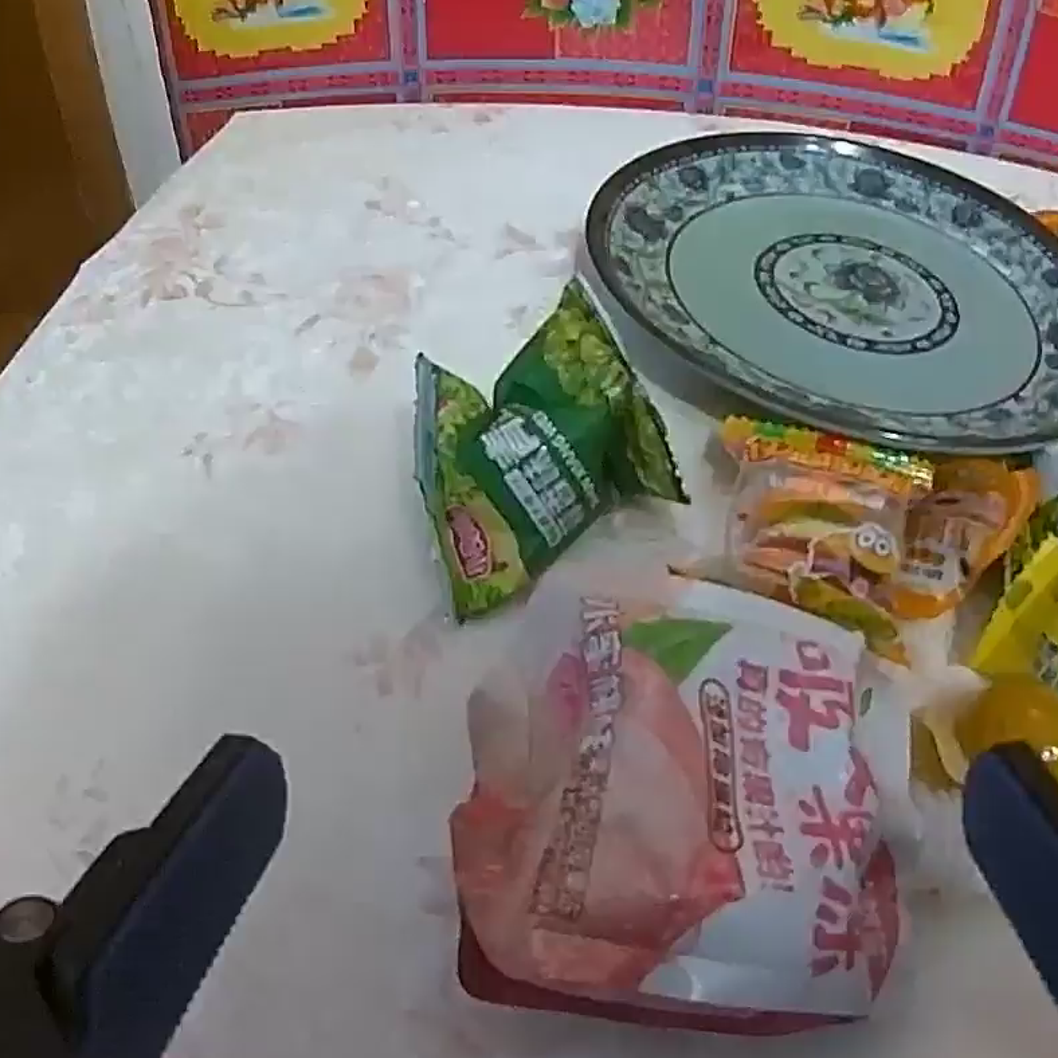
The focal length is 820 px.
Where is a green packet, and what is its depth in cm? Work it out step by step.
Location: (522, 467)
Edges: (425, 497), (646, 393)
Size in the image = √((646 - 425)² + (497 - 393)²) = 244 px
Real size ≈ 5.0 cm
Distance = focal length × real size / size in the image = 820 × 5.0 / 244 = 16.8 cm
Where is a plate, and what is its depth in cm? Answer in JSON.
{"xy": [858, 292], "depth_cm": 24.9}
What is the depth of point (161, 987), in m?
0.07
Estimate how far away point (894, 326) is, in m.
0.24
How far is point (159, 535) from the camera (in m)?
0.18
